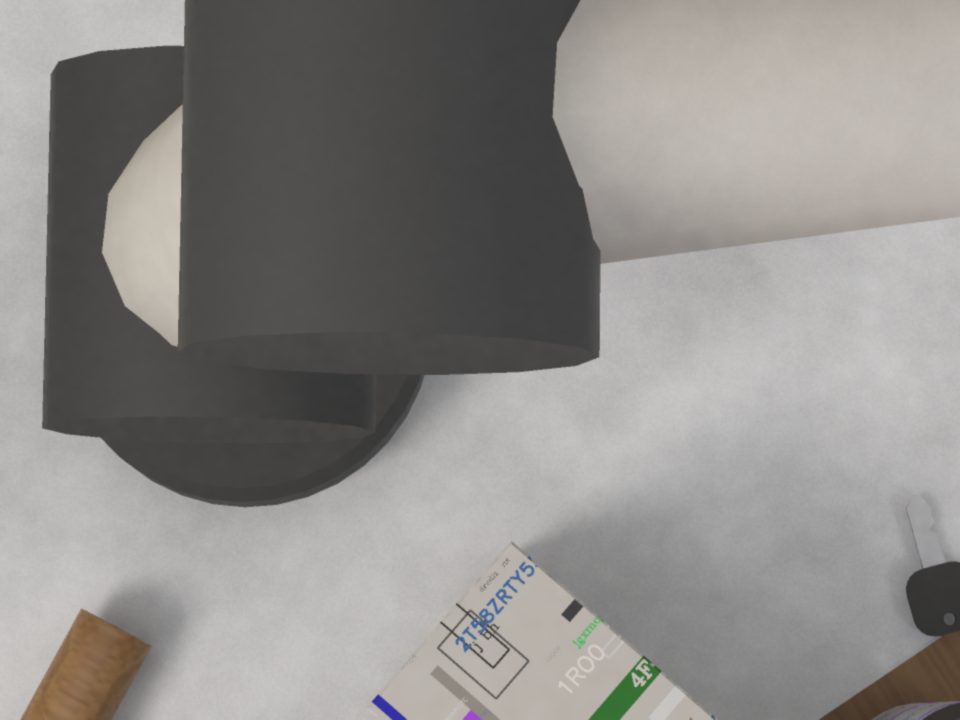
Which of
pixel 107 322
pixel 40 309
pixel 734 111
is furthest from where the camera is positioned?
pixel 40 309

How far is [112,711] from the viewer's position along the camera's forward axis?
112.1cm

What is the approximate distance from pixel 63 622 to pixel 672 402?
0.20 metres

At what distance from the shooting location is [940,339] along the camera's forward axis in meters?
1.15

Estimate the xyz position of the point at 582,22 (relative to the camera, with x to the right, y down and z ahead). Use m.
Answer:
(0.021, -0.069, 0.751)

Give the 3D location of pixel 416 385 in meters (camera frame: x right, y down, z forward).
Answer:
(-0.019, 0.008, 1.117)

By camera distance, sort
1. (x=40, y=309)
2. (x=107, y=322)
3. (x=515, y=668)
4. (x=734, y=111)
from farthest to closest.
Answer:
(x=40, y=309) → (x=515, y=668) → (x=107, y=322) → (x=734, y=111)

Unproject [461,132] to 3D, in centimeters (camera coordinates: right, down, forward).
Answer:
(-0.4, -4.6, 73.0)

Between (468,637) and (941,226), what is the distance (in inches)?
8.71

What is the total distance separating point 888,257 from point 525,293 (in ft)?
1.43

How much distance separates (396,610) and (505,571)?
0.10 metres

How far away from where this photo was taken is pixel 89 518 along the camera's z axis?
1.14 metres

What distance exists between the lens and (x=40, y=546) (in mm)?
1143

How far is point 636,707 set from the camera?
1045 millimetres

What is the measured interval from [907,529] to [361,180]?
45.6 cm

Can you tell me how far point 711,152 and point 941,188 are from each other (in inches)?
2.18

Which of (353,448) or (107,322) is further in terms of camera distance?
(353,448)

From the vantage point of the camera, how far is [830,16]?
759 millimetres

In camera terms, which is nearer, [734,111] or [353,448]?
[734,111]

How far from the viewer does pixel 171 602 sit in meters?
1.14

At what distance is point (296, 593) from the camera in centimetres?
114.2

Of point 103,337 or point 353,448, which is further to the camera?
point 353,448

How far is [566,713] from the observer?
104.5cm
